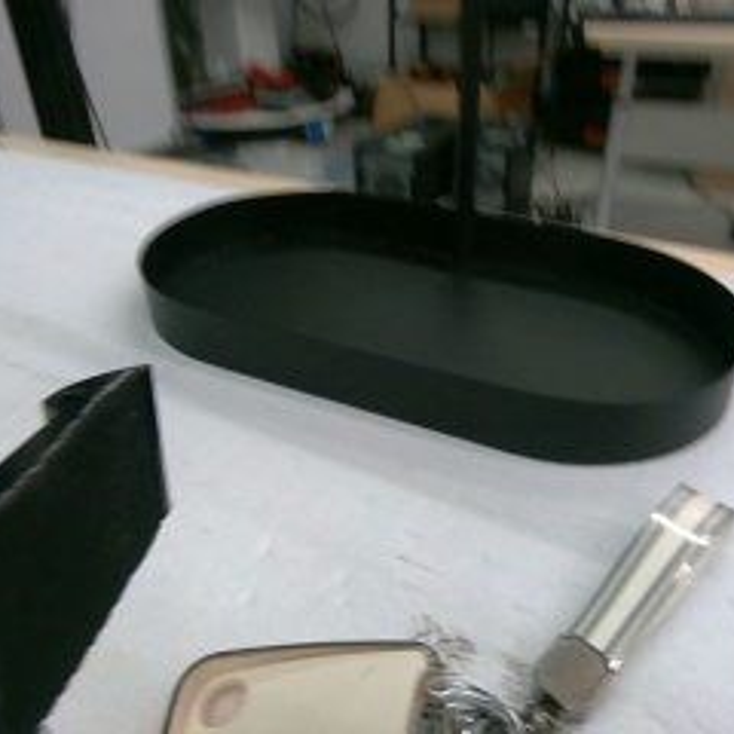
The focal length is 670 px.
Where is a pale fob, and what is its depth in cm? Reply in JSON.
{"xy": [344, 686], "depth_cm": 15.9}
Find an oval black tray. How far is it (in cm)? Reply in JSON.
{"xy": [552, 347], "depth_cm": 32.0}
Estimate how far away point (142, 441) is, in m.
0.084
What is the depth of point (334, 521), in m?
0.229
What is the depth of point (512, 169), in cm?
171.6
